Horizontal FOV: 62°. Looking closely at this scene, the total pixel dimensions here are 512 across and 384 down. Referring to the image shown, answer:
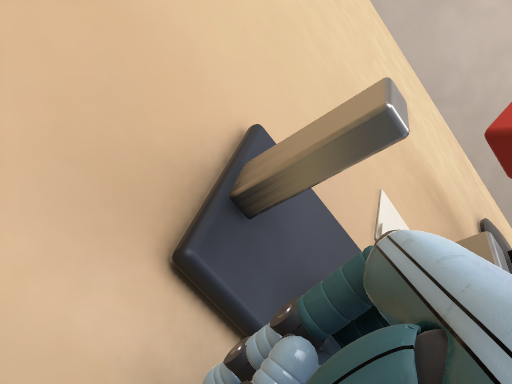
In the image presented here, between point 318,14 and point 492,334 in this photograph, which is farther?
point 318,14

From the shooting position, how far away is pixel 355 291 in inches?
4.71

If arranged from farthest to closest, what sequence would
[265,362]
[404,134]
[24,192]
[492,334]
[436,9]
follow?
[436,9]
[404,134]
[24,192]
[265,362]
[492,334]

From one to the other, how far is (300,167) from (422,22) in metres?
2.559

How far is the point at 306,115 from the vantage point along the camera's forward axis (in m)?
0.379

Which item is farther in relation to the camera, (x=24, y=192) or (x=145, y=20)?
(x=145, y=20)

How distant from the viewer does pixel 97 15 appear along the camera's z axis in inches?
8.46

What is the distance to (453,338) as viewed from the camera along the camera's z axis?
2.78 inches

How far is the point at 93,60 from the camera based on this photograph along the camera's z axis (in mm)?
198

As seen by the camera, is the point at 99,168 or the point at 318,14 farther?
the point at 318,14

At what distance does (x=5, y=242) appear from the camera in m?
0.133

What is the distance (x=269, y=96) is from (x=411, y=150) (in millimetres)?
397

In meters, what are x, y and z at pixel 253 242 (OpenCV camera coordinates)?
(-0.001, 0.025, 0.211)

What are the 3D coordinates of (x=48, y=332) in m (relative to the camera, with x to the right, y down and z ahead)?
(-0.064, 0.043, 0.131)

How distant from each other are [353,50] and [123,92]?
1.702 ft

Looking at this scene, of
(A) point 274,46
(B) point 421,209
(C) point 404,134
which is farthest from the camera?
(B) point 421,209

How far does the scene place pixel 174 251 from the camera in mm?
178

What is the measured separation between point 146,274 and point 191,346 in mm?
34

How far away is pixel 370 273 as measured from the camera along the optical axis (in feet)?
0.346

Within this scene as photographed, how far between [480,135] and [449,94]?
34.2 centimetres

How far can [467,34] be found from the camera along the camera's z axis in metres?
2.368

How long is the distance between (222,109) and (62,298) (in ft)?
0.534

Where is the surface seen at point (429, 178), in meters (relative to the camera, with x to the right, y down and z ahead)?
(0.273, -0.021, 0.672)
